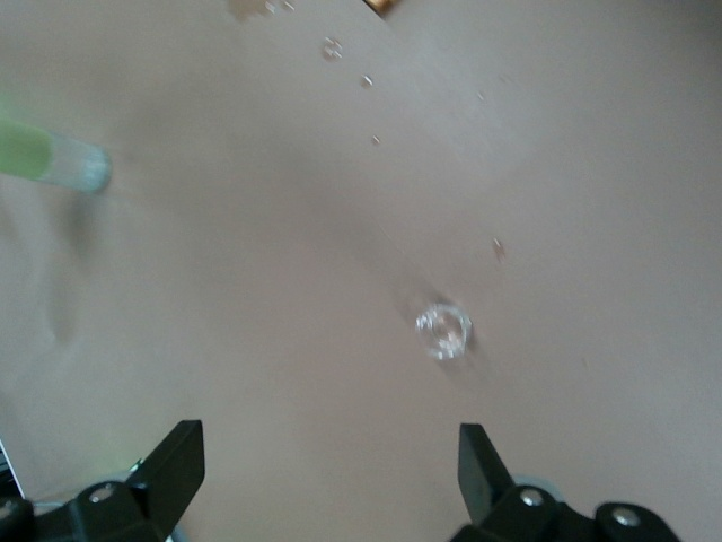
### Does the camera see pixel 450,383 from a shorter distance than pixel 239,158? Answer yes or no.
Yes.

### Does the camera see pixel 114,505 from a shorter distance than pixel 115,78? Answer yes or no.
Yes.

### Does the camera see pixel 633,85 from a shorter distance than pixel 225,223? Answer yes or no.
Yes.

### What depth would a depth sensor at the camera report for pixel 305,341? Use meters. Just the number.
0.525

### How far is pixel 225,223 to pixel 633,85? Use meters. Just the number.
0.480

